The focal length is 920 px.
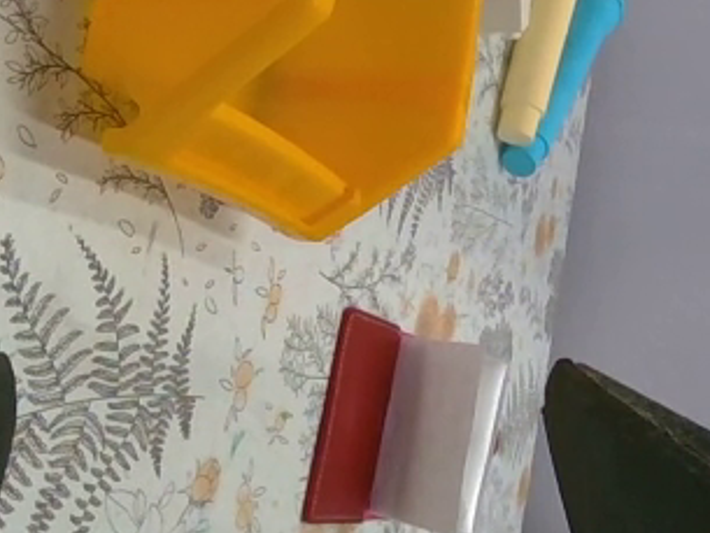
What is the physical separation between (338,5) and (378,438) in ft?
0.791

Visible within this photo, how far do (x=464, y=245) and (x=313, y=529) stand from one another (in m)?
0.238

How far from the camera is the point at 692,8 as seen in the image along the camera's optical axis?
95.7 cm

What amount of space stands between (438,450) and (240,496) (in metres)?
0.135

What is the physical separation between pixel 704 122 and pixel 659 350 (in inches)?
9.11

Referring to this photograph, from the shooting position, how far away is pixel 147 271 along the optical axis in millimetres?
294

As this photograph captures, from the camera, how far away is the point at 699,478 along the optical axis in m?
0.098

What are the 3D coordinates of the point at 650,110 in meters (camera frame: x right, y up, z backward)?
(0.300, 0.159, -0.950)

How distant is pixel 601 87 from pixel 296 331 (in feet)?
2.218

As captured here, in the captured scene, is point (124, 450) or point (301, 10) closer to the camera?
point (301, 10)

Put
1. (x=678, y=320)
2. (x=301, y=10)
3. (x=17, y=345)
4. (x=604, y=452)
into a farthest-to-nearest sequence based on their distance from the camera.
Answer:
(x=678, y=320), (x=17, y=345), (x=301, y=10), (x=604, y=452)

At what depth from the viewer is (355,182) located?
1.057ft

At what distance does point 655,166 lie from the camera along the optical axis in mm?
938

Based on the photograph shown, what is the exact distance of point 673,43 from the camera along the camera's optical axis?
0.956 metres

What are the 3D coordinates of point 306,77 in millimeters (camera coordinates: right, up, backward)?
(-18, 70, -337)

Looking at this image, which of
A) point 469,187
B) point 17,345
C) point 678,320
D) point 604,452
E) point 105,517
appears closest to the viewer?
point 604,452

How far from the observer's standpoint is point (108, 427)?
11.17 inches

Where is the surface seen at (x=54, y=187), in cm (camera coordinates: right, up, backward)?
(-8.4, 2.2, -25.0)

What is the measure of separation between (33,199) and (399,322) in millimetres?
296

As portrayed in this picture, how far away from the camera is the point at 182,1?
0.232m

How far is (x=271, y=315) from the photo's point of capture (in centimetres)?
37.5

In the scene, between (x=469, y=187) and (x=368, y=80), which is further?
(x=469, y=187)
